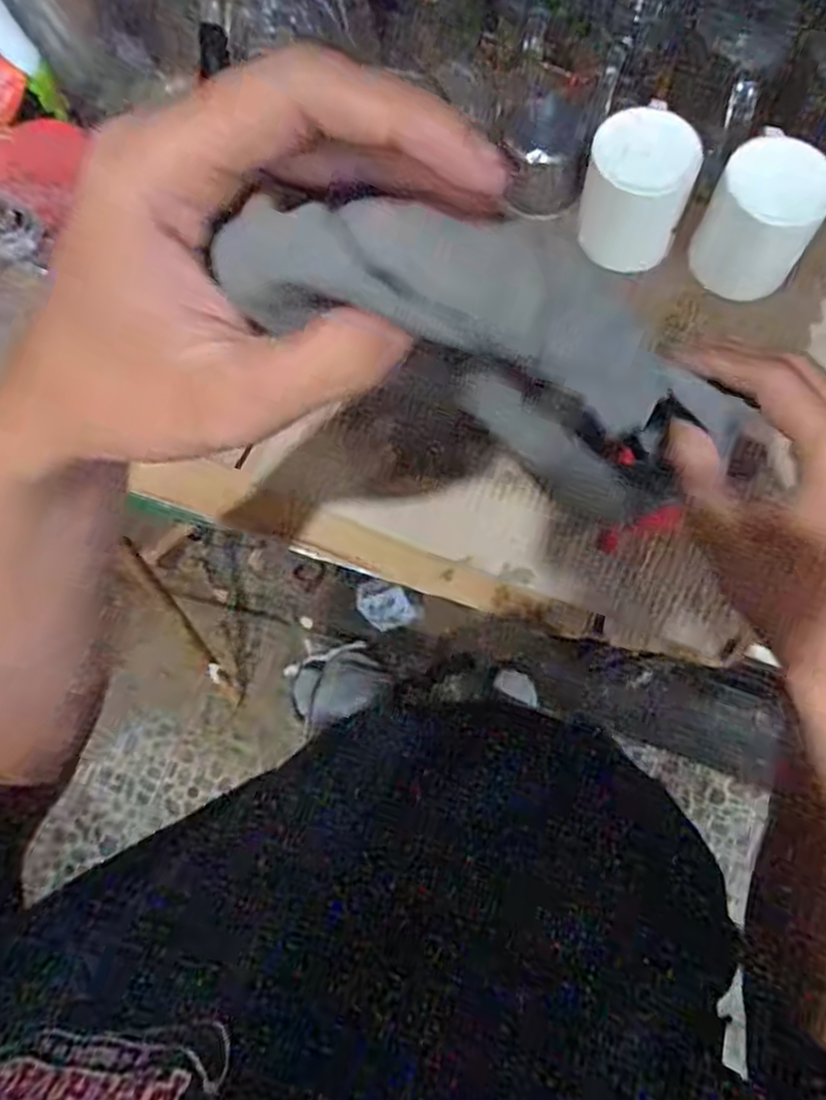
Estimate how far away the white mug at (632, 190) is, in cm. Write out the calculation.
Opposite edges: (665, 109), (603, 268)
Actual size ≈ 12.6 cm
Apparent size = √((665 − 603)² + (268 − 109)²) = 171 px
Focal length ≈ 710 px
Depth = focal length × actual size ÷ apparent size = 710 × 12.6 ÷ 171 = 52.3 cm
